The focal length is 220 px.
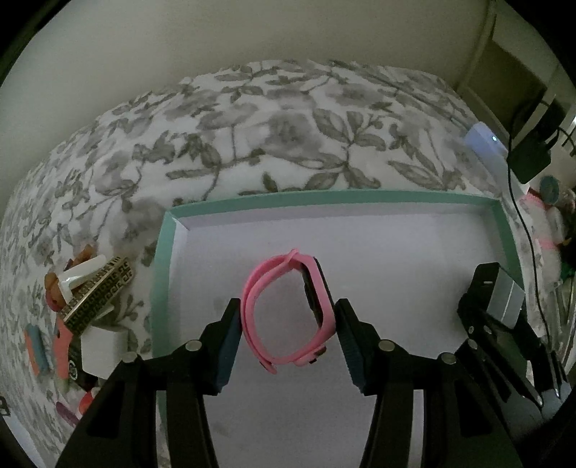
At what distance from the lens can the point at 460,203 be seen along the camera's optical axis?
146mm

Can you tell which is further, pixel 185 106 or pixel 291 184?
pixel 185 106

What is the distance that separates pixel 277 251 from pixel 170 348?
0.102 metres

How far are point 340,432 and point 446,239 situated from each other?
172 millimetres

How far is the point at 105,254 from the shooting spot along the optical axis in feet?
0.532

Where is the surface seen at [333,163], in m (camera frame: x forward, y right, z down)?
(0.181, 0.040, -0.073)

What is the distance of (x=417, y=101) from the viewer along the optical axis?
22.2 centimetres

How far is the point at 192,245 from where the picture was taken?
159 millimetres

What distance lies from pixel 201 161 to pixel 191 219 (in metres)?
0.070

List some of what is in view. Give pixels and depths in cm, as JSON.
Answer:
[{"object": "teal-rimmed tray", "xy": [324, 198], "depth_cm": 14.3}, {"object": "pink wristband watch", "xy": [284, 310], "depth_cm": 14.1}]

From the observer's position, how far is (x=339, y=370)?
126 mm

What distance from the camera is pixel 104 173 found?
0.197 metres

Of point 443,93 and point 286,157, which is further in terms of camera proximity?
point 443,93

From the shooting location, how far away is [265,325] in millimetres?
138

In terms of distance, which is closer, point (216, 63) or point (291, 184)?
point (291, 184)

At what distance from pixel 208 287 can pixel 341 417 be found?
0.431ft

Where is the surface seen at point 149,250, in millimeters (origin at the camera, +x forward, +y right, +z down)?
(162, -116, 2)

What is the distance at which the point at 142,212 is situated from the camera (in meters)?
0.167
